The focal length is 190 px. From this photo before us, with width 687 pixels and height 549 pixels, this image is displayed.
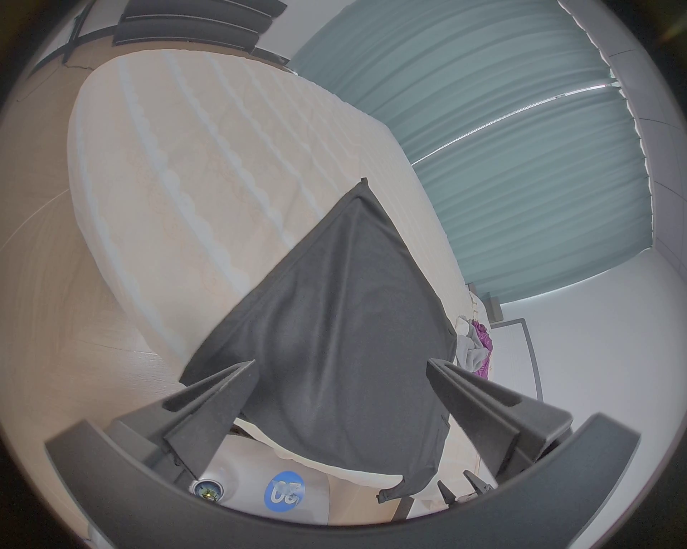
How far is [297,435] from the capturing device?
0.455ft

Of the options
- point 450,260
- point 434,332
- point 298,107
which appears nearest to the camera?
point 298,107

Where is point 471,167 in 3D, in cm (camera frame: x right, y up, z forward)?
(101.9, 84.7, 116.3)

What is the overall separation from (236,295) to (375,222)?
0.938 ft

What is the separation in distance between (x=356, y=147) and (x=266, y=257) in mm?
443

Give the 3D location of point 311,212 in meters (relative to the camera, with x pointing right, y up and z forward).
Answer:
(-0.043, 0.083, 0.242)

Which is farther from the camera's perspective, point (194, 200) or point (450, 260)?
point (450, 260)

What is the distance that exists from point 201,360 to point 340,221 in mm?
242

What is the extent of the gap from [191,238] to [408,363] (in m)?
0.363

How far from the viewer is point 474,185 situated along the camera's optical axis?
1.226 meters

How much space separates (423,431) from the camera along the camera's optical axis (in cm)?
29.8

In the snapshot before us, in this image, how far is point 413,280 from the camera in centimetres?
42.7

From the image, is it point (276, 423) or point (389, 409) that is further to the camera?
point (389, 409)

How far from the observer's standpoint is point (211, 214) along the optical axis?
0.141 metres

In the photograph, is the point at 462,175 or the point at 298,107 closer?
the point at 298,107

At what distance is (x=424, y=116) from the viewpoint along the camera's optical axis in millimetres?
1101

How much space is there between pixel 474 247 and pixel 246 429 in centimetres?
194.0

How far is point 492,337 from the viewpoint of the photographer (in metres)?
1.369

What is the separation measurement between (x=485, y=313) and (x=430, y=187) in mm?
1147

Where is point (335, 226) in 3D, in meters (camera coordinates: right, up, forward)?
(-0.012, 0.070, 0.263)

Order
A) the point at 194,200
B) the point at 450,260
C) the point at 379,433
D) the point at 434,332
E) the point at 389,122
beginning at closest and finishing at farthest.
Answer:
the point at 194,200 → the point at 379,433 → the point at 434,332 → the point at 450,260 → the point at 389,122

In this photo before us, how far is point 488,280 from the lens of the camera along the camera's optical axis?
1605mm

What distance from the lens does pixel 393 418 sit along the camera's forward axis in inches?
9.43
